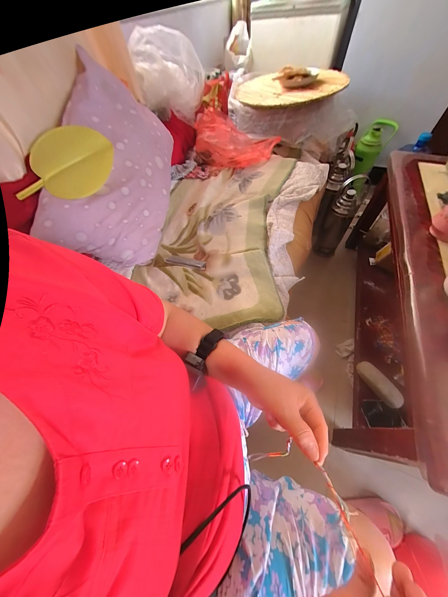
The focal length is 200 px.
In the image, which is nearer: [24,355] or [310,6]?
[24,355]

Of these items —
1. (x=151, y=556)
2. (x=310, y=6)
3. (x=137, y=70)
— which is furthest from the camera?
(x=310, y=6)

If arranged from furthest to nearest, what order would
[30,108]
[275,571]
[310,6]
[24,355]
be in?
[310,6]
[30,108]
[275,571]
[24,355]

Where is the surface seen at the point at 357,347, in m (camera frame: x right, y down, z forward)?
(0.531, 0.197, 0.817)

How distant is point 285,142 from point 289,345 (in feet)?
3.381

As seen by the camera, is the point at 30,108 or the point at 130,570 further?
the point at 30,108

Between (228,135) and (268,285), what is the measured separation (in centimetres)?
72.9

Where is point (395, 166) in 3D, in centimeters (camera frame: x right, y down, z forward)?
(69.3, -53.4, 82.9)

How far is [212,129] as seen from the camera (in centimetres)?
93.6

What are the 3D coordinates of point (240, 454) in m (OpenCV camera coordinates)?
(0.027, 0.255, 0.335)

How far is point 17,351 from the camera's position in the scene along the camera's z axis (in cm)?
14.7

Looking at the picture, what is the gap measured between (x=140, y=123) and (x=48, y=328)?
867mm

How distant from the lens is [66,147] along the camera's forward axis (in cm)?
64.0

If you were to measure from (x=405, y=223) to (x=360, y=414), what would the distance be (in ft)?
2.061

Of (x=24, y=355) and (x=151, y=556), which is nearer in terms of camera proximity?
(x=24, y=355)

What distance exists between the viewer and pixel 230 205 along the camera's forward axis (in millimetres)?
775

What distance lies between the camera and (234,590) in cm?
27.5

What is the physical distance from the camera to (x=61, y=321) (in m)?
0.179

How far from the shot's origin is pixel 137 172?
0.691 m

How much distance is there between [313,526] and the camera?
0.329 metres

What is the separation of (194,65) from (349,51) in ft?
2.938

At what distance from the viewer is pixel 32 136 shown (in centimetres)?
64.8

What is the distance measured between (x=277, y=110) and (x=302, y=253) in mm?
705
